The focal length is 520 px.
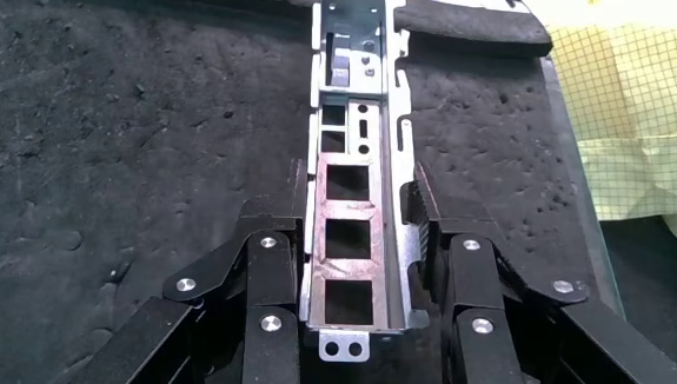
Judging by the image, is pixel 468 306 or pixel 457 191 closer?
pixel 468 306

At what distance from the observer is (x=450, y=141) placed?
20.9cm

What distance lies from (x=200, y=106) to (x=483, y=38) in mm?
131

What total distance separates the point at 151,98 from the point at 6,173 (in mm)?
50

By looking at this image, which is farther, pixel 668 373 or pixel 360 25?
pixel 360 25

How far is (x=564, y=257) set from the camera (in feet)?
0.660

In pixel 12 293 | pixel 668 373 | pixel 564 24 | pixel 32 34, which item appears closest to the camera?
pixel 668 373

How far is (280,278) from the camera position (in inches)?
4.09

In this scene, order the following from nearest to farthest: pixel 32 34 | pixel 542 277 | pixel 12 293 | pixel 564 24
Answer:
1. pixel 542 277
2. pixel 12 293
3. pixel 32 34
4. pixel 564 24

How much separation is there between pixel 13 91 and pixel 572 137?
226 millimetres

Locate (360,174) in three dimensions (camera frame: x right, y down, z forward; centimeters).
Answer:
(0.7, -0.5, 16.0)

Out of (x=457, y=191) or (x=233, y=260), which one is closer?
(x=233, y=260)

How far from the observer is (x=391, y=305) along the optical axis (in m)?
0.138

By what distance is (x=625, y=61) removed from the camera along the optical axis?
1.038ft

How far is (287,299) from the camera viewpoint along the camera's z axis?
0.098 m

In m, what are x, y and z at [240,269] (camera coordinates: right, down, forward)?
(-0.022, 0.017, 0.115)

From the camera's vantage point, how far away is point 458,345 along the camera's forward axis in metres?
0.090

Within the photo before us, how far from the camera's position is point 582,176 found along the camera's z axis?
22.5 centimetres

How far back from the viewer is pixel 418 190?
0.140 metres

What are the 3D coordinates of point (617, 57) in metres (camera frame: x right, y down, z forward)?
(0.174, -0.084, 0.317)

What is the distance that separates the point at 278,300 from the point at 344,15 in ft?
0.371

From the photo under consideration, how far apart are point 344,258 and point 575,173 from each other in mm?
132

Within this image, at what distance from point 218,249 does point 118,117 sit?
0.079 m
